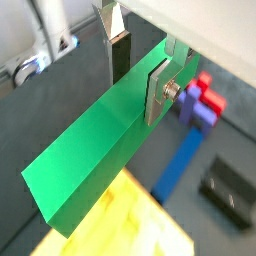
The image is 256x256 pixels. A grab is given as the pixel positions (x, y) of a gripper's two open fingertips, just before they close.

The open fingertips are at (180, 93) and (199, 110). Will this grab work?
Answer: Yes

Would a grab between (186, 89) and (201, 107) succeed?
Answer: Yes

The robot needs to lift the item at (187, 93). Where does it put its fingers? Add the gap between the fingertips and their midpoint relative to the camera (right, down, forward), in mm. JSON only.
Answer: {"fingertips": [[183, 93], [200, 105]], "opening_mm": 54, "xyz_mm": [197, -66, 462]}

